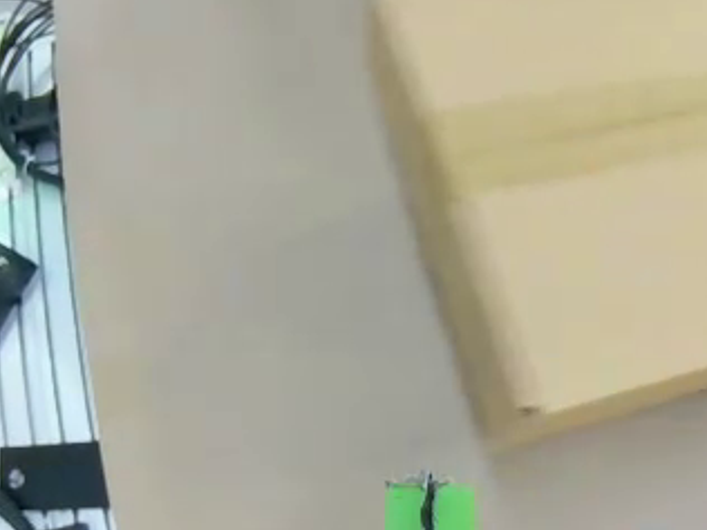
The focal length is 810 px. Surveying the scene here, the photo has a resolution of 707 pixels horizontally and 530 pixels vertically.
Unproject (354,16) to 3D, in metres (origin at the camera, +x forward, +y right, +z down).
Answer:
(0.635, 0.000, -0.201)

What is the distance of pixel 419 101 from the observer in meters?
0.38

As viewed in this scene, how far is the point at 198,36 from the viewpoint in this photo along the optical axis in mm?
648

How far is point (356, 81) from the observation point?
0.61 metres

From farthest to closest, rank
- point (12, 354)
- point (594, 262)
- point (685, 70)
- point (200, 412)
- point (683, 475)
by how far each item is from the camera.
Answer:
point (12, 354)
point (200, 412)
point (683, 475)
point (685, 70)
point (594, 262)

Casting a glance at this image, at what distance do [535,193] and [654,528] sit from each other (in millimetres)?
253

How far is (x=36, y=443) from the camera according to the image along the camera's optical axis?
0.69 metres

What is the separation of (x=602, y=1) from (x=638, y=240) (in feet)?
0.46

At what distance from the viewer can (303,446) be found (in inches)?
20.40

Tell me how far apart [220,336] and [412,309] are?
13.3cm

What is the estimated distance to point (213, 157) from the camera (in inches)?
23.74

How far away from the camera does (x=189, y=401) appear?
53.7cm

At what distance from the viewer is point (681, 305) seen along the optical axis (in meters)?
0.34

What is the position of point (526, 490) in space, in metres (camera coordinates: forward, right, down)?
(0.491, 0.109, 0.143)

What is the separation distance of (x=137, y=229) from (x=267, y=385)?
159mm

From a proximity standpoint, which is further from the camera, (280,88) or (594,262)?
(280,88)

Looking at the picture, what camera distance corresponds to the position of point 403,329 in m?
0.54

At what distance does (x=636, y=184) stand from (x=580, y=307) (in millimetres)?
70

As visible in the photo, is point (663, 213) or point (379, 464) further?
point (379, 464)

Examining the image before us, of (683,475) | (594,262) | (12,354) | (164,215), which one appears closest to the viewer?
(594,262)

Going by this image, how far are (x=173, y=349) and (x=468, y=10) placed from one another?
0.998 feet

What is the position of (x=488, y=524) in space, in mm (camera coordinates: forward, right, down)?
(487, 85, 163)

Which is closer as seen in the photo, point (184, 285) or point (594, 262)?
point (594, 262)
